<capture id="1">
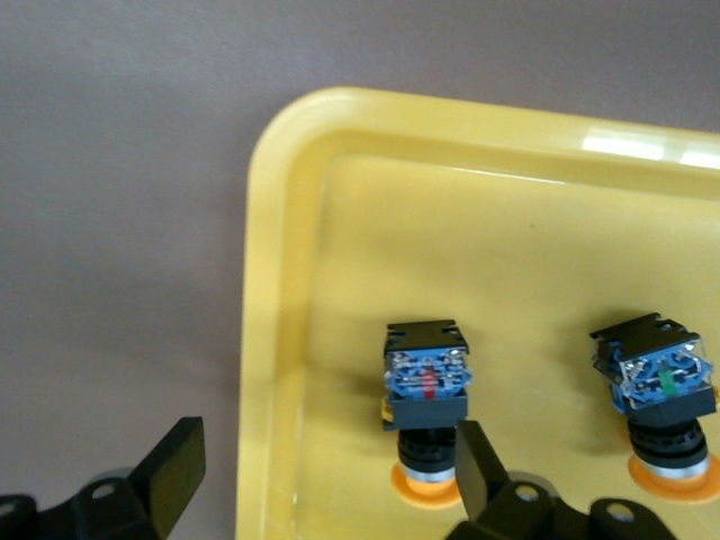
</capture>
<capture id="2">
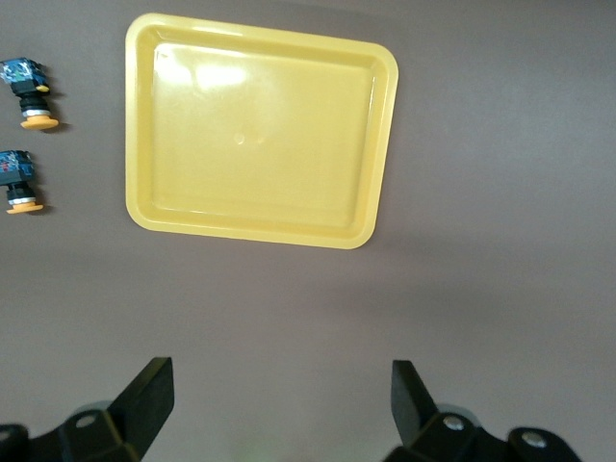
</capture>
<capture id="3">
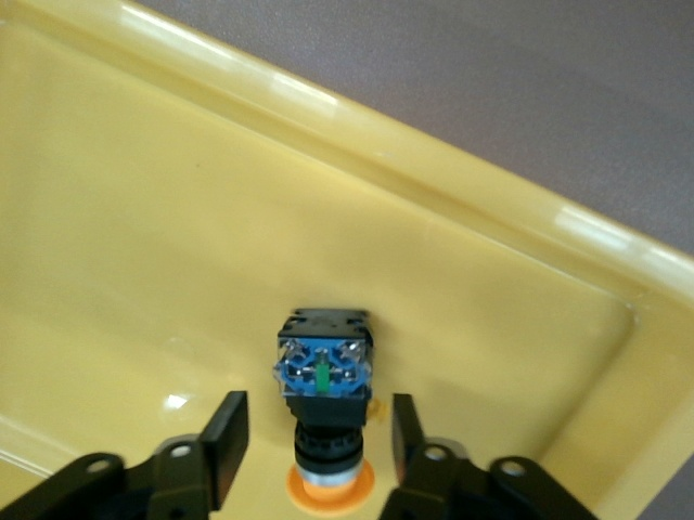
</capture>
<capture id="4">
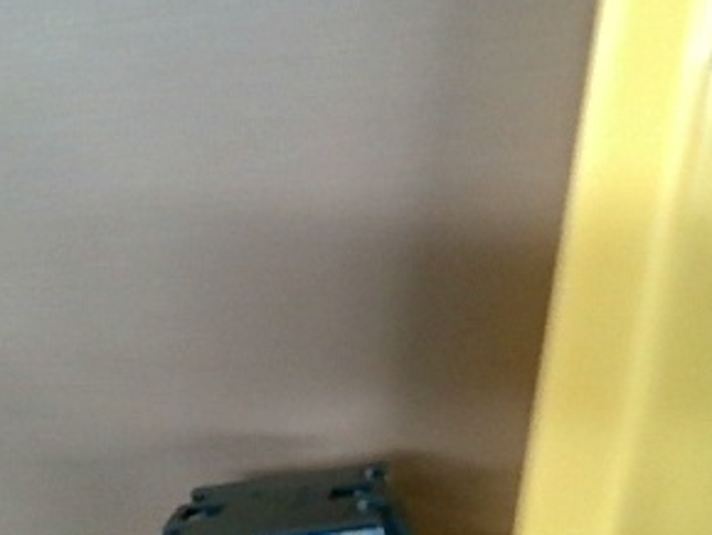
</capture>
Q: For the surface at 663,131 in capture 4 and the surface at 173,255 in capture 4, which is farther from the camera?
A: the surface at 173,255 in capture 4
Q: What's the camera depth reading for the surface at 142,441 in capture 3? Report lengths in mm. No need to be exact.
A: around 210mm
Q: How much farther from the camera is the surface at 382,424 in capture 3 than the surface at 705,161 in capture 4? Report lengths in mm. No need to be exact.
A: 38mm
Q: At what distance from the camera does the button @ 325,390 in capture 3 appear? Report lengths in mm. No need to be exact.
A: around 158mm
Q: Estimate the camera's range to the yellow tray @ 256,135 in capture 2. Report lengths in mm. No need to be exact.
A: around 500mm
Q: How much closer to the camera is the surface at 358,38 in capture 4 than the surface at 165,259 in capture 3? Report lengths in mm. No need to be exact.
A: 27mm
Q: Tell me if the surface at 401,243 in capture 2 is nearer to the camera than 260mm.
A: no
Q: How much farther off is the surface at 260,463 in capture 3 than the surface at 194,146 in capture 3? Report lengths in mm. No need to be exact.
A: around 40mm
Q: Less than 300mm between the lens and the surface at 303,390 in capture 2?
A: no
